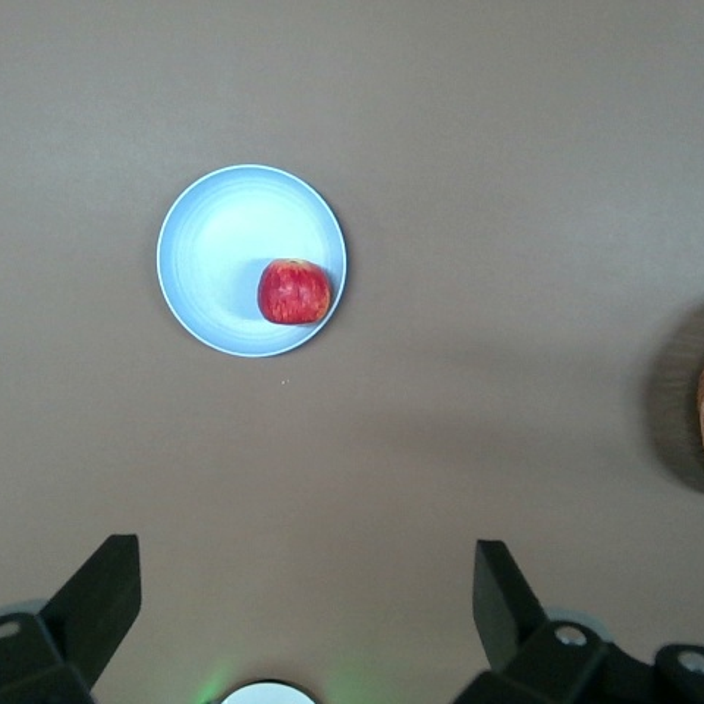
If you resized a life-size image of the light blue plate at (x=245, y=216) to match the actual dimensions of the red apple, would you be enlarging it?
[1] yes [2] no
[2]
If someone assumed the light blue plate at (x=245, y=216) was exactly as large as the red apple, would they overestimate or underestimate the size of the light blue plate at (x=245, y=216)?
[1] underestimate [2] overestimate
[1]
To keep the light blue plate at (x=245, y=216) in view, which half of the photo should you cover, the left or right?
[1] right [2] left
[1]
